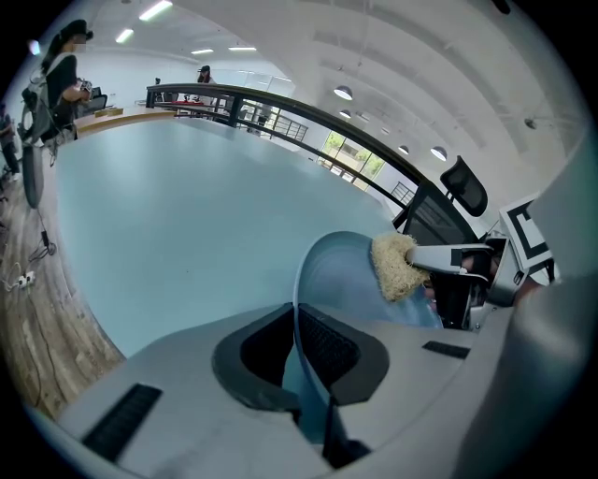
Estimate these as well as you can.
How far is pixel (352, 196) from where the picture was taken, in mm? About 493 mm from the camera.
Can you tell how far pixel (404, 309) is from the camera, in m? 0.165 m from the camera.
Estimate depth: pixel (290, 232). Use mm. Its depth is about 214 mm.
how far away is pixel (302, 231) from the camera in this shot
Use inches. 9.0 in.
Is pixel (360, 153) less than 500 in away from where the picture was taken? Yes.
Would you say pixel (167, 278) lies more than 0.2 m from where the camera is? No.
